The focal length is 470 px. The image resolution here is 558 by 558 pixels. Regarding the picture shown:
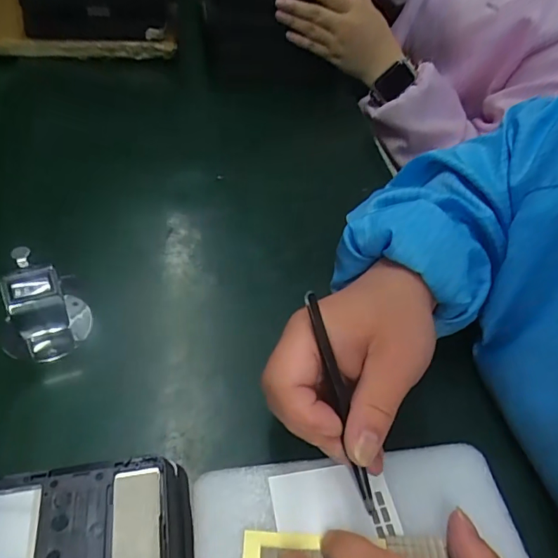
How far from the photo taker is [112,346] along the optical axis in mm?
306

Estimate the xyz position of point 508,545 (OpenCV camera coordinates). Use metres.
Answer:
(0.118, 0.137, 0.241)

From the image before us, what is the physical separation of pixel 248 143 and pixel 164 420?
1.466ft

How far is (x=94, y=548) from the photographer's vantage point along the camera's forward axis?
0.539 feet

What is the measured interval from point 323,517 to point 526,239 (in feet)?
0.624

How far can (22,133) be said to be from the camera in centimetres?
58.6

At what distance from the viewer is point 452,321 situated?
11.47 inches

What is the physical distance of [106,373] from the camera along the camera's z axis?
294 mm

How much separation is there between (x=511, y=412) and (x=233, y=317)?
0.618ft

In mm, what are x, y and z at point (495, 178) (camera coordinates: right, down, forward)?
(145, -68, 314)

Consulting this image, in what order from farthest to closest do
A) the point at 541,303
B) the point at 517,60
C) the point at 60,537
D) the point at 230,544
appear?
the point at 517,60 → the point at 541,303 → the point at 230,544 → the point at 60,537

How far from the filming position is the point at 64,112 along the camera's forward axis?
1.889 feet

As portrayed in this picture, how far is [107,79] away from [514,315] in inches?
20.16

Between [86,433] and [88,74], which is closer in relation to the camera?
[86,433]

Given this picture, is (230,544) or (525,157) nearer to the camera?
(230,544)

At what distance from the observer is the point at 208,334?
320 mm

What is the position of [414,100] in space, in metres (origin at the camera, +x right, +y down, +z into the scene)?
(0.150, -0.198, 0.520)

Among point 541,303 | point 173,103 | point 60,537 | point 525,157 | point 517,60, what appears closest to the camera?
point 60,537

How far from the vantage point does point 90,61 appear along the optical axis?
0.537 metres

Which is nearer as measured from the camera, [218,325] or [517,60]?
[218,325]

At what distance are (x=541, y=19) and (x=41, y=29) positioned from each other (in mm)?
540

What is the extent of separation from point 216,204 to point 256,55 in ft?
0.654

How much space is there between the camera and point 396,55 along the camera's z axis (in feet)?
1.770
